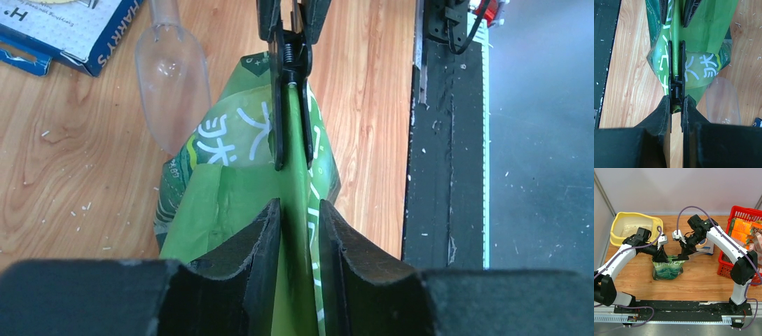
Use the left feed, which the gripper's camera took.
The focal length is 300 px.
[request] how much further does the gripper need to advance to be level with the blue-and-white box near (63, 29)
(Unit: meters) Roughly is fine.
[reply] 0.17 m
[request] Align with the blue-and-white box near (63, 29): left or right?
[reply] left
